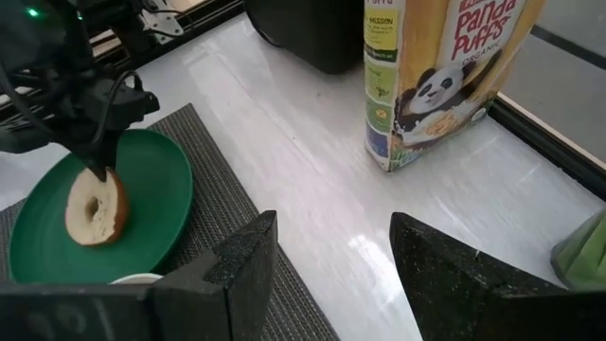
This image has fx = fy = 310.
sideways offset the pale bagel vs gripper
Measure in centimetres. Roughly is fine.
30 cm left
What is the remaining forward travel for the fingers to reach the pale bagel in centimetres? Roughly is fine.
about 28 cm
